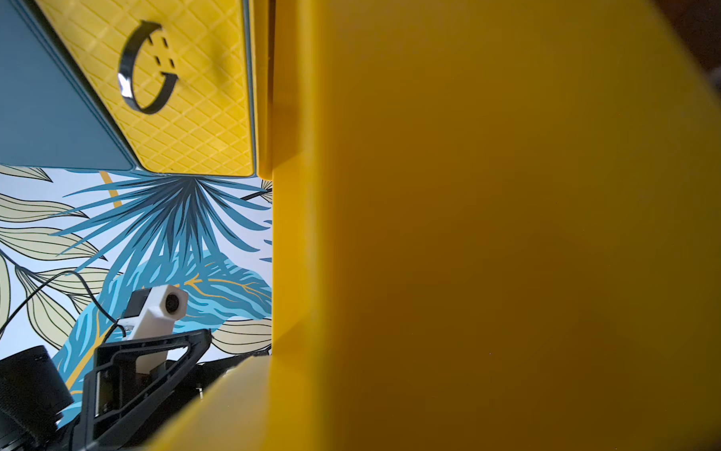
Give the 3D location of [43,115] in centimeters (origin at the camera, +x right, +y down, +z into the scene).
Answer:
(-15.5, -5.0, 12.7)

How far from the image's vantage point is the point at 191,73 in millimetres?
123

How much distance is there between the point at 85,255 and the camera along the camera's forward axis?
1.829 feet

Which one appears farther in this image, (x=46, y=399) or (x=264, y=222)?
(x=264, y=222)

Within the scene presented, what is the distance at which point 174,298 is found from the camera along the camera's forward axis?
0.944 ft

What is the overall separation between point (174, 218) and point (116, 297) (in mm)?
190

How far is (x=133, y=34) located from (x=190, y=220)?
2.110ft

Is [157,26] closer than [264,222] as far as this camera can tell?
Yes

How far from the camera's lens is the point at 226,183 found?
0.708m

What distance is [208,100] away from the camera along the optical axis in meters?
0.137

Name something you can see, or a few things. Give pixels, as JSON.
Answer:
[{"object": "yellow wall", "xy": [517, 240]}]

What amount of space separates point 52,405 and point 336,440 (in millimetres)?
316

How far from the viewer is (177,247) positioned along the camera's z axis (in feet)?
2.033

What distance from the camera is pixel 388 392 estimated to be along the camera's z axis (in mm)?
77

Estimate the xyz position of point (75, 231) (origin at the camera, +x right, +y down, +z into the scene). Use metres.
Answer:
(-0.616, 0.012, 0.565)

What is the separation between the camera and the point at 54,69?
109 millimetres

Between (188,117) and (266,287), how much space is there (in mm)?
562

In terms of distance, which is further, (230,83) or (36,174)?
(36,174)
